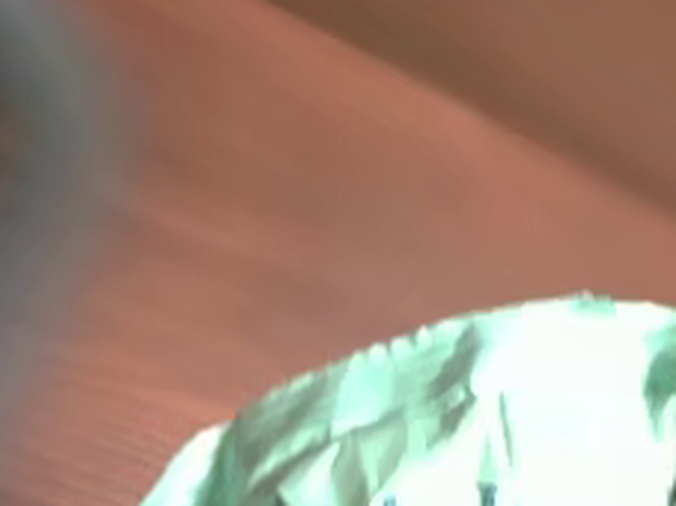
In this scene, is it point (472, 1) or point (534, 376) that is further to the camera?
point (472, 1)

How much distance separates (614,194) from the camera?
648 millimetres

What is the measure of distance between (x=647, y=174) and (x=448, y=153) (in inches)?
6.03

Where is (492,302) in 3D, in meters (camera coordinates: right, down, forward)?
(0.095, 0.030, 0.586)

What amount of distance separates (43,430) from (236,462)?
1.400ft

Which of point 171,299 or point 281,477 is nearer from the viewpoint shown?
point 281,477

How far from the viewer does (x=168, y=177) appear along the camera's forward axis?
56.6 centimetres

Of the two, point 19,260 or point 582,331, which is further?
point 19,260

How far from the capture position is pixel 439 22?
63.9 centimetres

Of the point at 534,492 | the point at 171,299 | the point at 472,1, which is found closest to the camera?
the point at 534,492

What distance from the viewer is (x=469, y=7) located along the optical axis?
619 mm

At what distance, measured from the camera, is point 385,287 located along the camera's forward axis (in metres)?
0.571

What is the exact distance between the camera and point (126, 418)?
50.3 centimetres

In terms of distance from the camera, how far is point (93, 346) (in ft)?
1.690

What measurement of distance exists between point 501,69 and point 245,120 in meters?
0.179

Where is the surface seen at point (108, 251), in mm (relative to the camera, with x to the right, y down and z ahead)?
(-116, 0, 538)

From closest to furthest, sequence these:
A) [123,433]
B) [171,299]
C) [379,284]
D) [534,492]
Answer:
[534,492], [123,433], [171,299], [379,284]

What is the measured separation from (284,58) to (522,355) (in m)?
0.553

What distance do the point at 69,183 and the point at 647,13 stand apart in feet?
1.120

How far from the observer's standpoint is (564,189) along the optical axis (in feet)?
2.088

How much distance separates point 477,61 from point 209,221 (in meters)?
0.220

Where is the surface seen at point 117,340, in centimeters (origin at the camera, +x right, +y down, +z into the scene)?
(-10.8, 4.5, 51.9)

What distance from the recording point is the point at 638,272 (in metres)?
0.625
